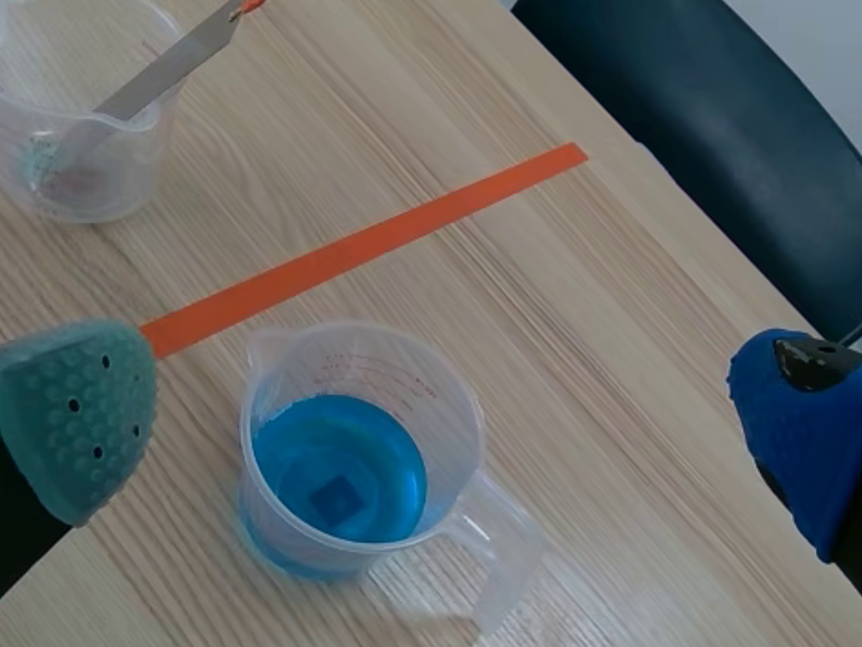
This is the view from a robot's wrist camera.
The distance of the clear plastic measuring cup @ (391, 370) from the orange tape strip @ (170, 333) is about 0.12m.
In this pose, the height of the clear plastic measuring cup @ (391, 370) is 0.08m.
